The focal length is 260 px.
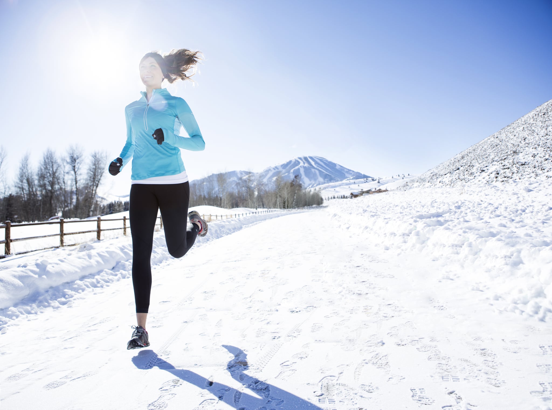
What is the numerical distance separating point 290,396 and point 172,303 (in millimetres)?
2251

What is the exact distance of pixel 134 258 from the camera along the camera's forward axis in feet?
7.36

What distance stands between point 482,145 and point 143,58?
52936mm

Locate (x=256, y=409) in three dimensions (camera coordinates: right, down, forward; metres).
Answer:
(-0.11, 1.11, 1.38)

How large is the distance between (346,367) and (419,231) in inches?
200

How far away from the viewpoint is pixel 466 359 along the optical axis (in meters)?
1.78

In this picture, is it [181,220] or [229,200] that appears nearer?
[181,220]

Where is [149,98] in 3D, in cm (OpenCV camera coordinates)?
(-119, -99, 239)

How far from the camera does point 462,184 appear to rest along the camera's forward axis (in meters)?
27.7

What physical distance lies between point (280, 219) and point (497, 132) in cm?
4373

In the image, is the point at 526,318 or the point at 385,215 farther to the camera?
the point at 385,215

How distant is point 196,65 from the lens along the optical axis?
9.50 ft

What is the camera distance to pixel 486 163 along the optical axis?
31.0 m

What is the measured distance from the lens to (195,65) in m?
2.90

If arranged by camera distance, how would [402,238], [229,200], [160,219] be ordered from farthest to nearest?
1. [229,200]
2. [160,219]
3. [402,238]

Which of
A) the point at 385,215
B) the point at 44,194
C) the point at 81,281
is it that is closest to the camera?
the point at 81,281

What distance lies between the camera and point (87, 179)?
36719 mm

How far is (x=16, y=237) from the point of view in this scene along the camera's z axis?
8117 millimetres

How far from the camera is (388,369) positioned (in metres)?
1.71

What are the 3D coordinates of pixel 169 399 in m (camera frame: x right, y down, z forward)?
(-0.62, 1.13, 1.48)

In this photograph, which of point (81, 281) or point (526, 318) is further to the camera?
point (81, 281)

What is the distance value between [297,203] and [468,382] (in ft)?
238

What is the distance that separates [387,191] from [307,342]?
2039 inches
